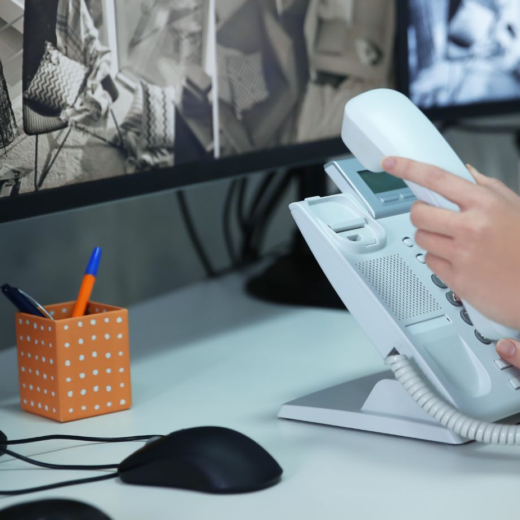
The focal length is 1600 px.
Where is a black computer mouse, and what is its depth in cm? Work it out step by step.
Pixel: (203, 463)
Endpoints: (123, 461), (281, 468)
Size in pixels = √((281 - 123)² + (468 - 461)²) = 158 px
Physical size ≈ 9.7 cm
Distance = focal length · physical size / size in pixels = 1600 · 9.7 / 158 = 98.2 cm
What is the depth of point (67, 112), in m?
1.165
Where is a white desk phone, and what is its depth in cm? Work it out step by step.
Pixel: (425, 309)
Endpoints: (344, 118), (506, 442)
Size in pixels = √((506 - 344)² + (442 - 118)²) = 362 px
Physical size ≈ 24.3 cm
Distance = focal length · physical size / size in pixels = 1600 · 24.3 / 362 = 107.4 cm
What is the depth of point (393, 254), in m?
1.127
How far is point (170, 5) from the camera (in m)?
1.247
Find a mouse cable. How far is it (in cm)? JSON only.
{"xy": [37, 462], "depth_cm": 102.4}
